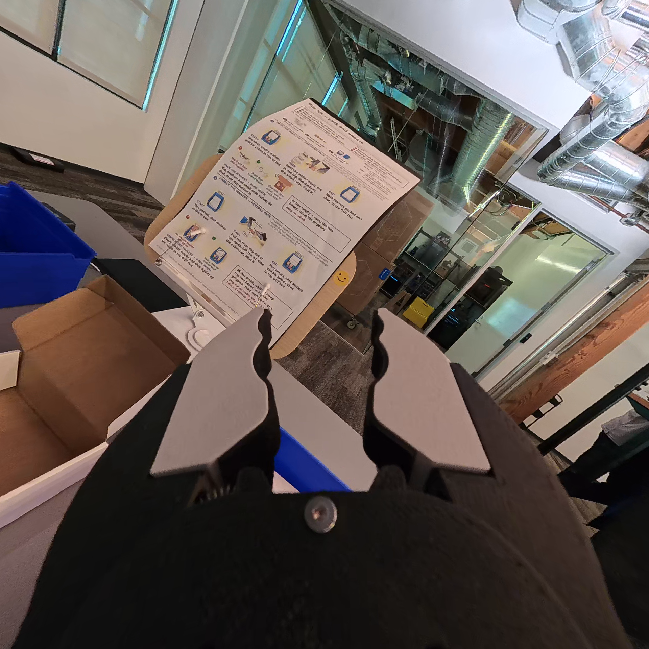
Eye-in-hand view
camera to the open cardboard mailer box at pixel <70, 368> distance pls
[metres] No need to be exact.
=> 0.31 metres
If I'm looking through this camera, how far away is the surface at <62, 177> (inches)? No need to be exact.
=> 91 inches
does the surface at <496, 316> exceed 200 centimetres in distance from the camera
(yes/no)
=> Yes
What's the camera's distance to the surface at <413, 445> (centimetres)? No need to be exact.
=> 7 centimetres
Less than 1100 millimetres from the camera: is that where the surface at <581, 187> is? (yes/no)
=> No
